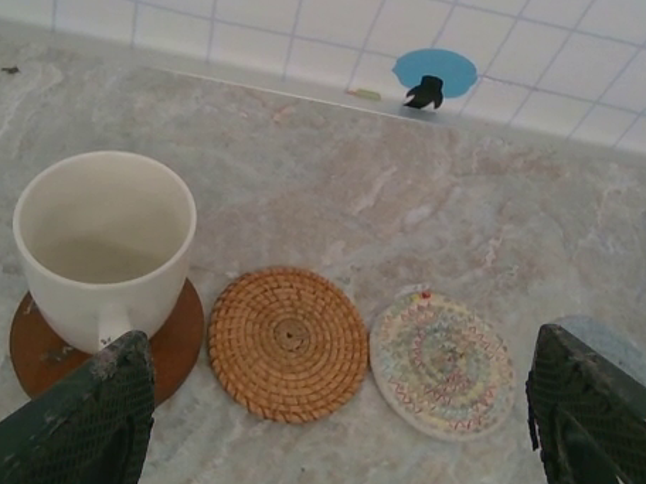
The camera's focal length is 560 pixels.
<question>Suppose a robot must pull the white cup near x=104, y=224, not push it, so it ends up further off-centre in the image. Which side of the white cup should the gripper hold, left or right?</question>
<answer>left</answer>
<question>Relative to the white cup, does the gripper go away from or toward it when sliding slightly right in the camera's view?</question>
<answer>away from</answer>
